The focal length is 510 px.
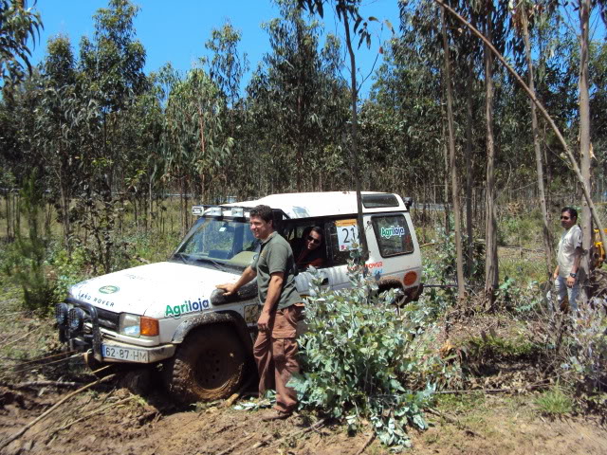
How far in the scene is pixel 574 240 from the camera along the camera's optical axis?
5910 millimetres

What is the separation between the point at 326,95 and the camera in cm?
1233

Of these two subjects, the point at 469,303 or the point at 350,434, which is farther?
the point at 469,303

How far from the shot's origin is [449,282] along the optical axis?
7.32 meters

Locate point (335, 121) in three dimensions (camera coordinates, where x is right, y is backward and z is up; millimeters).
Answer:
(804, -12836, 2677)

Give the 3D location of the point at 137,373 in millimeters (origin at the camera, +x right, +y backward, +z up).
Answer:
(-1544, -4703, -1350)

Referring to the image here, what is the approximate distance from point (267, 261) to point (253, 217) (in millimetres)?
404

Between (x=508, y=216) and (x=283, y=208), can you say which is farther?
(x=508, y=216)

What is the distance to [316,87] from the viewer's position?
12188mm

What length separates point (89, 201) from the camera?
763cm

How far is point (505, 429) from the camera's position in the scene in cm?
382

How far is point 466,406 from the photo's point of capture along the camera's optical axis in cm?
422

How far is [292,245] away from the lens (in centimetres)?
553

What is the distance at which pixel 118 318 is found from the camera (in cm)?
441

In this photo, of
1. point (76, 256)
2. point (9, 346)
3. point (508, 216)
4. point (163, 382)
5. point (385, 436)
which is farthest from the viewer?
point (508, 216)

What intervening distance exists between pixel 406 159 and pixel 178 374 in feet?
47.2

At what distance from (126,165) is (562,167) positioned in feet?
50.9

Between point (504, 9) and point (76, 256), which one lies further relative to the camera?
point (76, 256)

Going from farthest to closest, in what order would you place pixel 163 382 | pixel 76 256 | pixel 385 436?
pixel 76 256
pixel 163 382
pixel 385 436

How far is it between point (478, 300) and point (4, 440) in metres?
4.99

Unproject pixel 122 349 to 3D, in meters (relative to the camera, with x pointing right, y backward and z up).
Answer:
(-1.54, -4.31, -1.04)

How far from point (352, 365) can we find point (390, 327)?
43cm

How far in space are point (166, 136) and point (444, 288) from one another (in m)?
7.31
